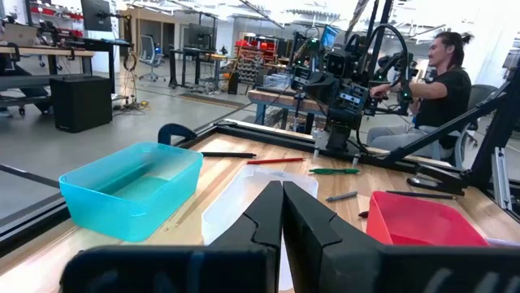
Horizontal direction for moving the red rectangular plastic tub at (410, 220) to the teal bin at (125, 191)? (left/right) left
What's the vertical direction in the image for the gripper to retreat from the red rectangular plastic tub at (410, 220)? up
